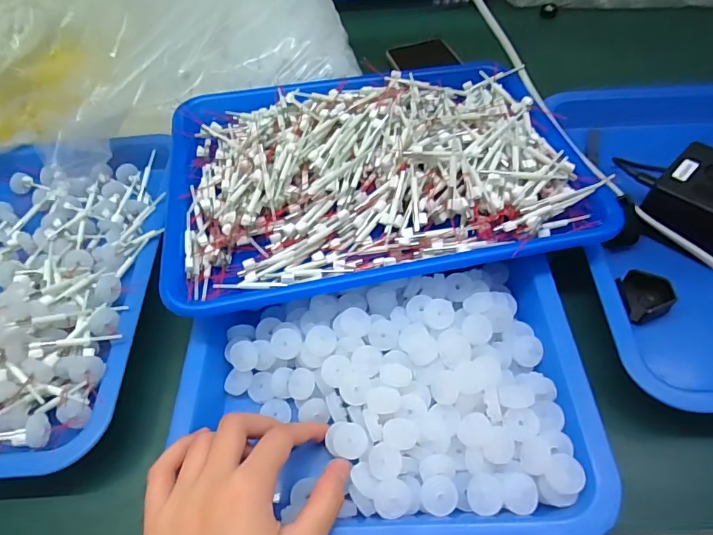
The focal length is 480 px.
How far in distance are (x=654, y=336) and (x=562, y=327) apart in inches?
4.60

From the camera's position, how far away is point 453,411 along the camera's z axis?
0.978ft

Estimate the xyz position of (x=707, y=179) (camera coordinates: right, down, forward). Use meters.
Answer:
(0.270, -0.068, 0.366)

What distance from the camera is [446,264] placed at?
332 millimetres

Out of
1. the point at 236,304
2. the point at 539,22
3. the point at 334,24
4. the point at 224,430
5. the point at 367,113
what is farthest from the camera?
the point at 539,22

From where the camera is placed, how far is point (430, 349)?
0.319 metres

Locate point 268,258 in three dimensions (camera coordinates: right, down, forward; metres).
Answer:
(-0.065, -0.007, 0.352)

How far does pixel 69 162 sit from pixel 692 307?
55.8 centimetres

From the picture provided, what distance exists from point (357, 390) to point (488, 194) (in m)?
0.177

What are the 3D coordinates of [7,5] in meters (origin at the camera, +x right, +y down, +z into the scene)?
(-0.357, -0.268, 0.486)

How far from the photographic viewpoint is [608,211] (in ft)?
1.128

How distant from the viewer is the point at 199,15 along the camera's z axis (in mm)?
491

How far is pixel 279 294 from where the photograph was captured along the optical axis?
1.065 feet

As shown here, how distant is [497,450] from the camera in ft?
0.932

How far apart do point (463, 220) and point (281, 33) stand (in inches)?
10.87

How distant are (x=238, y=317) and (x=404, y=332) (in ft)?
0.426

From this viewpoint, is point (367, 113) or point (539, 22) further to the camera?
point (539, 22)

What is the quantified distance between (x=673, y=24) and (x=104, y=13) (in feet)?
2.297

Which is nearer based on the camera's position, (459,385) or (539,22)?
(459,385)

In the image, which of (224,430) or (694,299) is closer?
(224,430)

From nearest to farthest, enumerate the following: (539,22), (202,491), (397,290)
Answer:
(202,491) < (397,290) < (539,22)

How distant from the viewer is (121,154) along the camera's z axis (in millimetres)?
465

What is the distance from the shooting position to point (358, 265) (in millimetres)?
347
